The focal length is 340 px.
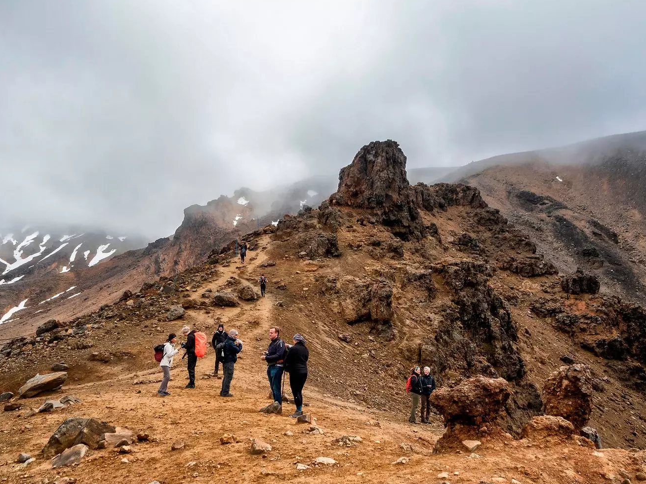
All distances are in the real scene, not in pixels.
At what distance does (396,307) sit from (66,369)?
20.6 meters

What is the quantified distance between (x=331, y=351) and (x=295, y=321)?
3237mm

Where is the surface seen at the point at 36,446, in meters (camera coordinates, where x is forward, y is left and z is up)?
(6.94, 5.92, -4.24)

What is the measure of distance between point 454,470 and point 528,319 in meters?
41.5

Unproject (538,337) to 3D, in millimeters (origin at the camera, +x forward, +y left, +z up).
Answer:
(36174, -23005, -10300)

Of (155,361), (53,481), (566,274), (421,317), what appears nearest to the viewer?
(53,481)

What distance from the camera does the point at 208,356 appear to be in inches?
644

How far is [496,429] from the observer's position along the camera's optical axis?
7.45 metres

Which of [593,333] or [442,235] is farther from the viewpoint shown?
[442,235]

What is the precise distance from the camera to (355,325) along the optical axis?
24.8m

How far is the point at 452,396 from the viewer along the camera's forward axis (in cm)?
788

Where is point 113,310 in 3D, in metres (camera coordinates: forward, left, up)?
(21.96, 13.54, -4.49)

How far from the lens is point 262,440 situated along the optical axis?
7.06 metres

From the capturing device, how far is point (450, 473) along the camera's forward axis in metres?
5.13

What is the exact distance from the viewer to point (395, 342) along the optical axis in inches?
940

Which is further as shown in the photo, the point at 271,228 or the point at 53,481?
the point at 271,228

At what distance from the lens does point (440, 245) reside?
47.9 meters

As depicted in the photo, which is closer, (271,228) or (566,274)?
(271,228)

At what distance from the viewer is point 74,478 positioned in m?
5.43

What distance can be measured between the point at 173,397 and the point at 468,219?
63.4 metres

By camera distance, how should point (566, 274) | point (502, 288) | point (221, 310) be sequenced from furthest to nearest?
point (566, 274) > point (502, 288) > point (221, 310)

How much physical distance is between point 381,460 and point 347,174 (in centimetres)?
4393

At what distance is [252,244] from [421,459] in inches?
1273
